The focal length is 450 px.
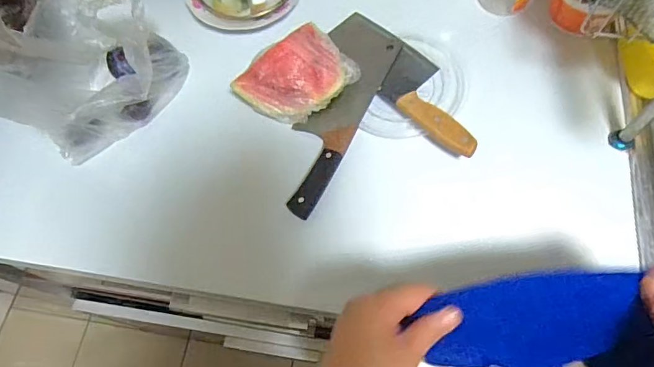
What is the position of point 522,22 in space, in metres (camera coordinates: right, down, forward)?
(0.286, -0.237, 0.658)

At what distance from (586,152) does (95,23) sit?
2.045 feet

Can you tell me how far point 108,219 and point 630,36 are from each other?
31.69 inches

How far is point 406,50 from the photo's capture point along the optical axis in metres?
0.630

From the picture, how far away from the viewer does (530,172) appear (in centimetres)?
59.4

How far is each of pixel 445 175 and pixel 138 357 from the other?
107.1 cm

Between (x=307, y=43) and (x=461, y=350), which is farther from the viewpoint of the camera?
(x=307, y=43)

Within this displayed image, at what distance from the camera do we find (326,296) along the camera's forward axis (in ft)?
1.689

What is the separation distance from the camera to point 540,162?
59.8 cm

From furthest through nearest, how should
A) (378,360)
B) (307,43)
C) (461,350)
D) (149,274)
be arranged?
(149,274), (307,43), (461,350), (378,360)

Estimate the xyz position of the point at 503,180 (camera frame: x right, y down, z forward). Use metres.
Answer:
(0.233, -0.004, 0.593)

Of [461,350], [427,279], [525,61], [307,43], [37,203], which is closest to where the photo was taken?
[461,350]

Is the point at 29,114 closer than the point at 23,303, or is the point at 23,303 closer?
the point at 29,114

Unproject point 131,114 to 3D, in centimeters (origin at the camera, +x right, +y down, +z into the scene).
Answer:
(-25.6, -9.1, 59.0)

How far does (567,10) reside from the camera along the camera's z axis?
0.599 m

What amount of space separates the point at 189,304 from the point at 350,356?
1.171ft

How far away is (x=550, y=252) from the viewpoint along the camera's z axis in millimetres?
507

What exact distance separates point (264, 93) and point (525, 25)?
39.6 cm

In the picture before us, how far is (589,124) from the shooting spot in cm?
59.5

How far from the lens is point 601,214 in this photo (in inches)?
21.76

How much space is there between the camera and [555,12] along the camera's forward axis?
2.073ft

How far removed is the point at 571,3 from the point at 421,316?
1.594 feet

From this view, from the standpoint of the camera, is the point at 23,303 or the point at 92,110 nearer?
the point at 92,110
